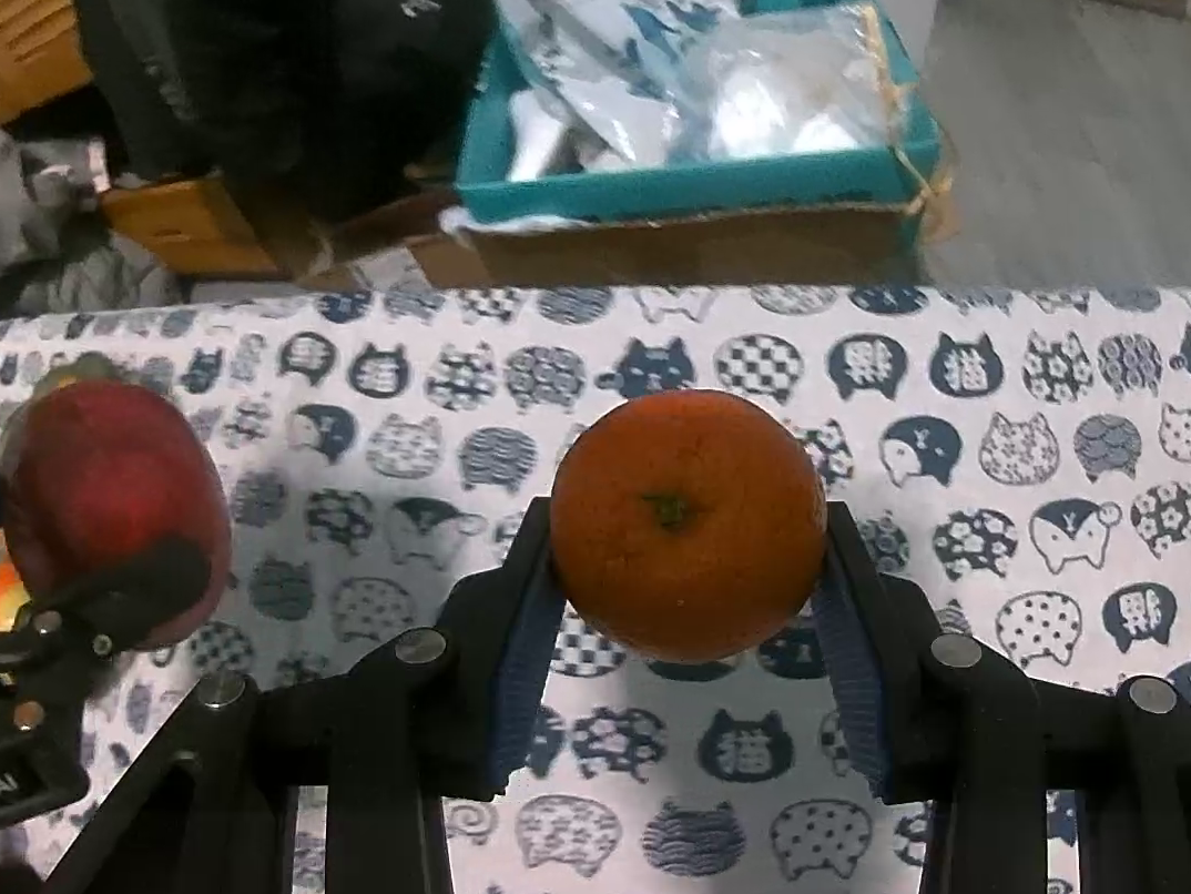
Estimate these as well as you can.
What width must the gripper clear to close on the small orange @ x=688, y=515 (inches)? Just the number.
1.6
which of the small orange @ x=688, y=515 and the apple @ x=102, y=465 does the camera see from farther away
apple
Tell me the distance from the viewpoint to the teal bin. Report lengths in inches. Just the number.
18.2
